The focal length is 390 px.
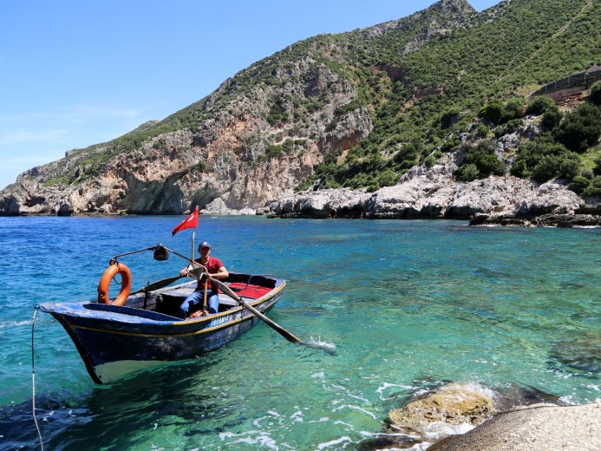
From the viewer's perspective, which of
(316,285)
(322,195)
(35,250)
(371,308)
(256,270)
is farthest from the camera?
(322,195)

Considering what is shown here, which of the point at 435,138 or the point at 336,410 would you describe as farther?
the point at 435,138

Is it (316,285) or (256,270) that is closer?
(316,285)

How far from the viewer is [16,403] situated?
6.15m

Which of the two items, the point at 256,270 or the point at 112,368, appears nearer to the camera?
the point at 112,368

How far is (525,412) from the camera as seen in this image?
4987 mm

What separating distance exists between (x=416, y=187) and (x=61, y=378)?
144 ft

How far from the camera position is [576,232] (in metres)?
27.7

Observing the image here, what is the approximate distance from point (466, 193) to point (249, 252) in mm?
27655

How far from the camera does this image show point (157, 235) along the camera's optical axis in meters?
35.8

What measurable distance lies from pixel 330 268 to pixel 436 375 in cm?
1112

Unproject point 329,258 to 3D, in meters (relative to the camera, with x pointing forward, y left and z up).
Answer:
(20.69, -1.51, -1.71)

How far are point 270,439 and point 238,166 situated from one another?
7606 centimetres

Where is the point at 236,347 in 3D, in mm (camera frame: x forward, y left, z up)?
(8695, 1416, -2690)

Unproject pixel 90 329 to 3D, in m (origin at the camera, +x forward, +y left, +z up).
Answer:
(6.19, 3.29, -1.62)

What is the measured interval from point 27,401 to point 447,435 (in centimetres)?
633

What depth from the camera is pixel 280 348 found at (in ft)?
28.4

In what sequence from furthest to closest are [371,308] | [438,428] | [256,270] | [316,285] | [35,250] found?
1. [35,250]
2. [256,270]
3. [316,285]
4. [371,308]
5. [438,428]

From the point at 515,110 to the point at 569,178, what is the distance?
1588 centimetres

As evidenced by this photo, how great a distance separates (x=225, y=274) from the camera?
29.8 feet

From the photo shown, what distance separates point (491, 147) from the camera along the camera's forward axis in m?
44.4

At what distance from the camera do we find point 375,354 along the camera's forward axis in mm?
8032

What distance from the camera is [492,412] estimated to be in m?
5.52
